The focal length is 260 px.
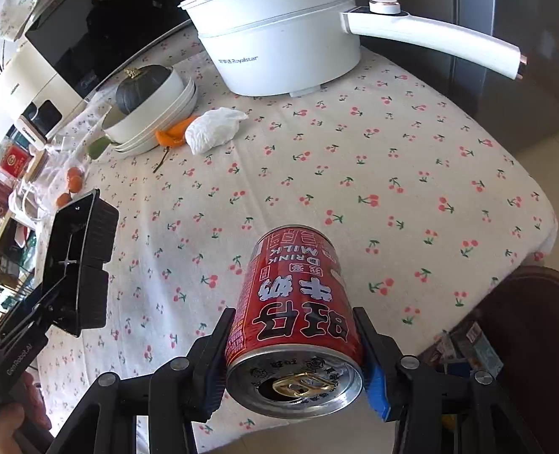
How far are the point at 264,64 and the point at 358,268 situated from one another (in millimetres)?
253

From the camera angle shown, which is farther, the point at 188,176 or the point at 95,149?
the point at 95,149

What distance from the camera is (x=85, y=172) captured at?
0.449m

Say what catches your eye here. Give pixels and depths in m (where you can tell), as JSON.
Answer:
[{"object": "crumpled white tissue", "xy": [213, 129], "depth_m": 0.285}, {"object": "red milk drink can", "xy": [293, 301], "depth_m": 0.088}, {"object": "round brown stool", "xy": [546, 351]}]

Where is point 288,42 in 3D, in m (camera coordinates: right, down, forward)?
(0.007, -0.210, 0.240)

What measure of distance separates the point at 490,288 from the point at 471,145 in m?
0.147

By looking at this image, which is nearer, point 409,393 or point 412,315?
point 409,393

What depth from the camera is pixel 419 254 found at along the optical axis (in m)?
0.172

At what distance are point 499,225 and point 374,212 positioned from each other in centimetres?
11.2

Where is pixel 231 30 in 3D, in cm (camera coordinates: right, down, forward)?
(-5.8, -22.6, 23.0)

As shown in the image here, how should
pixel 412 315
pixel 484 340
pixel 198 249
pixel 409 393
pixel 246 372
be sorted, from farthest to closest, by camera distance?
pixel 484 340, pixel 198 249, pixel 412 315, pixel 246 372, pixel 409 393

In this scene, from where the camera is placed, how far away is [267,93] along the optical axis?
30.7 cm

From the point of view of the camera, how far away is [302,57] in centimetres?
25.9

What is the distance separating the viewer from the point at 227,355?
83mm

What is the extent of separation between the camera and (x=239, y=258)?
220 millimetres

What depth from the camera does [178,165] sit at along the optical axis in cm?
31.8

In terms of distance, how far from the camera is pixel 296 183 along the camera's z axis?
0.789 ft

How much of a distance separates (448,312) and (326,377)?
4.74 inches
